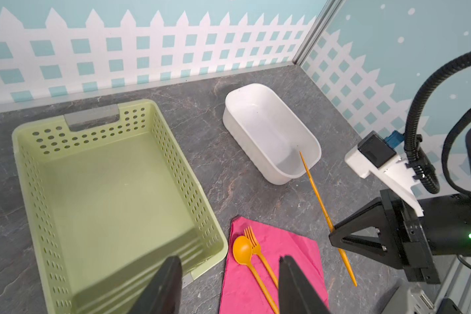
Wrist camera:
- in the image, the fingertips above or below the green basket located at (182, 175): below
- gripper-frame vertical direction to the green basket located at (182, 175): down
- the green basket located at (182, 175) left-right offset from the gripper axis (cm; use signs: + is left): 7.9
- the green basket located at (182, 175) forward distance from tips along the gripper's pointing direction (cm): 27.2
